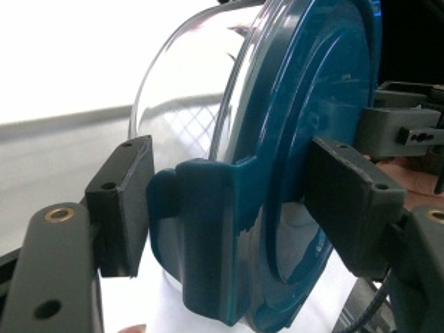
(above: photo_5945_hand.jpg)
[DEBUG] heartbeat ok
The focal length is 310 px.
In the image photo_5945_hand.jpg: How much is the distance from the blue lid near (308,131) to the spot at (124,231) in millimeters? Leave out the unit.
70
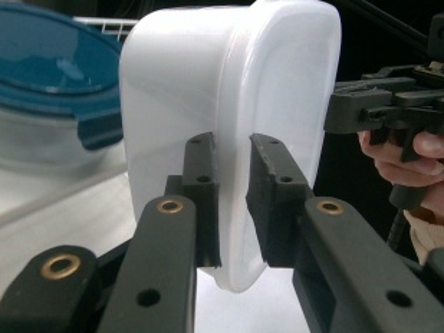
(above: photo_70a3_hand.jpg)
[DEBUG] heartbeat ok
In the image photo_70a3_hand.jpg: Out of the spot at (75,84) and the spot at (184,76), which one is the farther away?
spot at (75,84)
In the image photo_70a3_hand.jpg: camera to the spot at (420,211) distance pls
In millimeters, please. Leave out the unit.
303
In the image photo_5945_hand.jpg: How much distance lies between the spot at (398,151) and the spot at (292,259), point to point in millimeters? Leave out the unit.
82
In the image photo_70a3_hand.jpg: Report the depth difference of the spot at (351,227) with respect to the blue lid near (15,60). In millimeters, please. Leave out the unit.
-129
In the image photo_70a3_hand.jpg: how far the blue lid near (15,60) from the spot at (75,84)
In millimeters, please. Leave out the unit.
39
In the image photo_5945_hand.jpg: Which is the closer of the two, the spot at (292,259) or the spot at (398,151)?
spot at (292,259)
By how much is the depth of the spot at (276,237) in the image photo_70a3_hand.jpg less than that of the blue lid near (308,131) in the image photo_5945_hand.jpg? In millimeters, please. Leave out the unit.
24
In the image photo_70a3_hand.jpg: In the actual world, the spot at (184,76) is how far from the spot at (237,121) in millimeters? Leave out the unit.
32
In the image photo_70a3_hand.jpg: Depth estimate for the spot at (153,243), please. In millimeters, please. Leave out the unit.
61
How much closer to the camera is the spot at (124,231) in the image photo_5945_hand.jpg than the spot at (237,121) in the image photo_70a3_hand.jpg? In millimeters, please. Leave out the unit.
40
